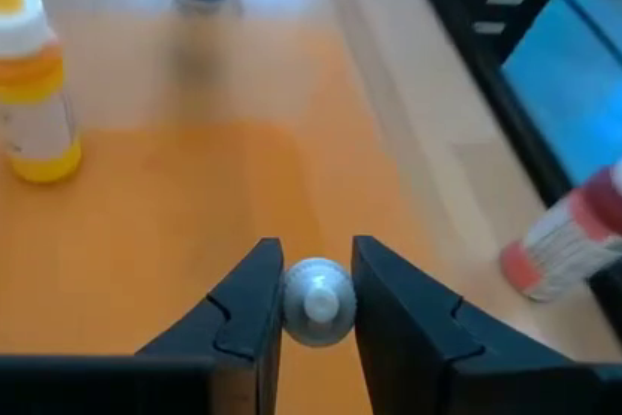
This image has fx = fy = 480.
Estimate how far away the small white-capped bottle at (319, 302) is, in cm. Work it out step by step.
True size ~ 1.7 cm
Edges: (319, 257), (319, 347)
Size in pixels = 347 - 257 = 90 px
Depth = focal length * true size / size in pixels = 480 * 1.7 / 90 = 9.1 cm
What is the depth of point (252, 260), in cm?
9.1
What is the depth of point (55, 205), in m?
0.241
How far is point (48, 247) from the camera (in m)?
0.227
